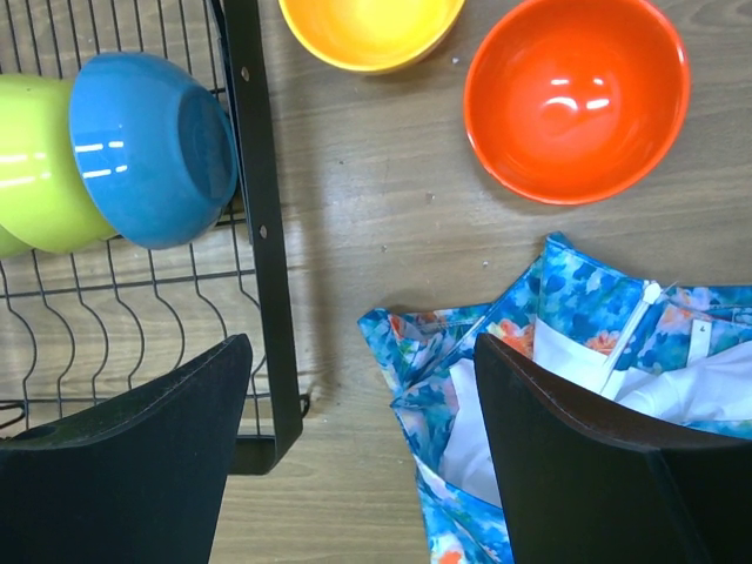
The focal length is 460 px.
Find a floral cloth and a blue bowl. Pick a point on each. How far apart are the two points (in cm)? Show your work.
Floral cloth: at (583, 299), depth ≈ 26.1 cm
Blue bowl: at (149, 129), depth ≈ 23.5 cm
Gap in the image plane ≈ 25.0 cm
Depth gap = 26.1 − 23.5 = 2.6 cm
Distance = √(gap in the image plane² + depth gap²) = √(25.0² + 2.6²) = 25.1 cm
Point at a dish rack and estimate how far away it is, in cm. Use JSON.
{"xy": [102, 317], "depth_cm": 38.2}
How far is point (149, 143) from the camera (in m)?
0.235
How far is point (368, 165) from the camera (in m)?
0.322
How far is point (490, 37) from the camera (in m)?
0.240
